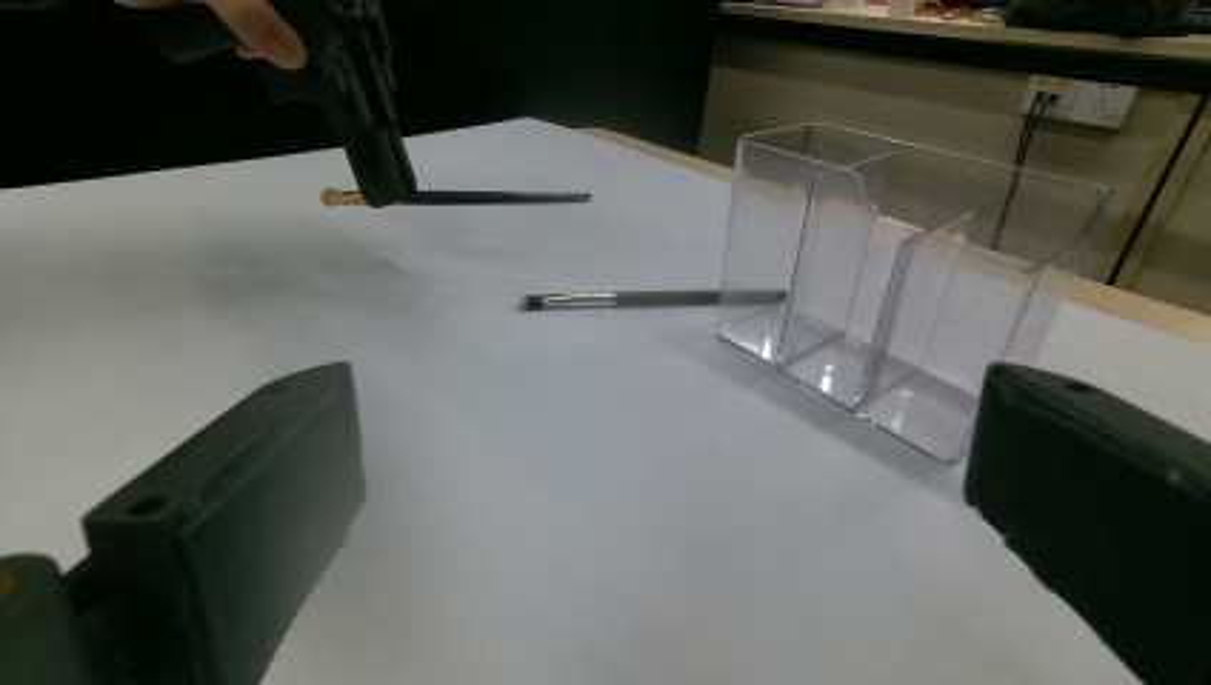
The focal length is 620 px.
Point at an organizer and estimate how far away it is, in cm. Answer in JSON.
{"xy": [918, 244], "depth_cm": 21.9}
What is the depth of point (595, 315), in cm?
33.6
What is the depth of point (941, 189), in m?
0.259
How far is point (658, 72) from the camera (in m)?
1.301
